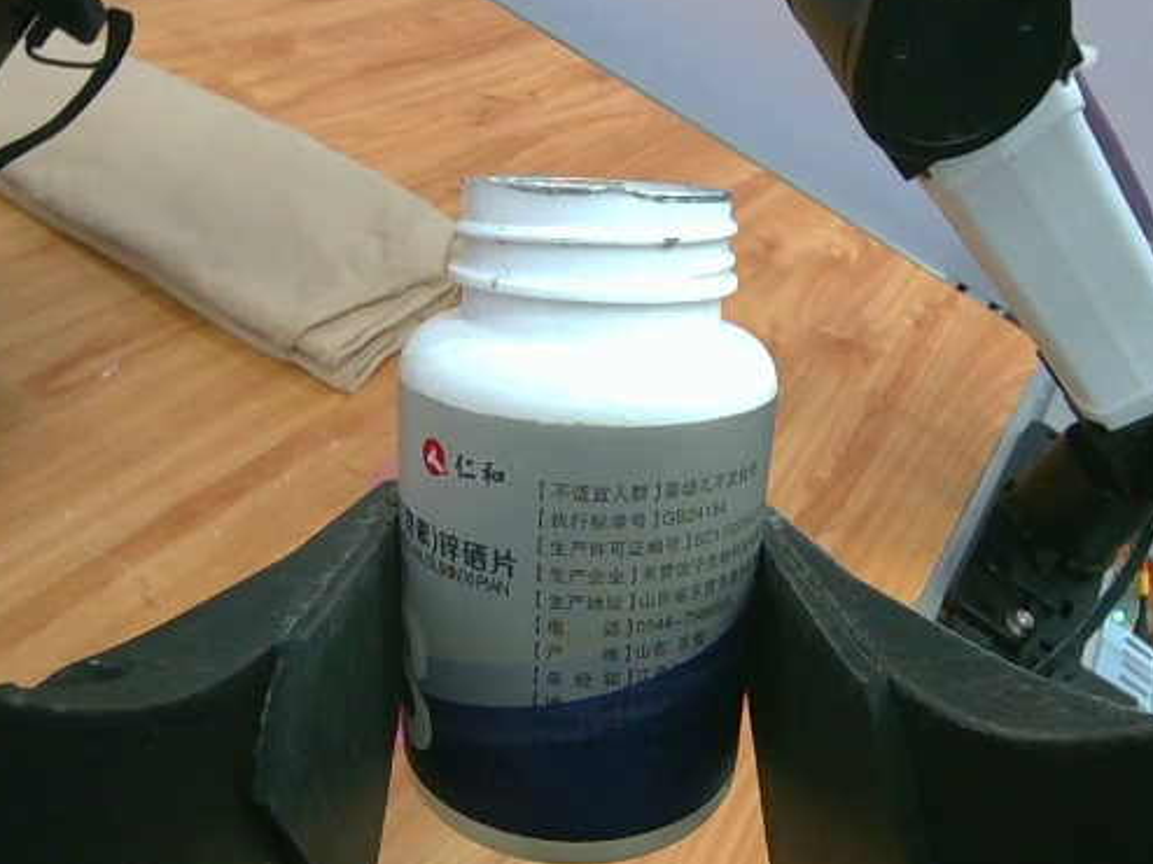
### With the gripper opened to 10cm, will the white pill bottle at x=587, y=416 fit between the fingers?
yes

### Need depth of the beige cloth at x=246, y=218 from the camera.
47.1cm

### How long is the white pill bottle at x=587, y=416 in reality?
8.4cm

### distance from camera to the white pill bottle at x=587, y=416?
10.0cm

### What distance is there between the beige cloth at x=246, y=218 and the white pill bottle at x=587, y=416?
42.1cm

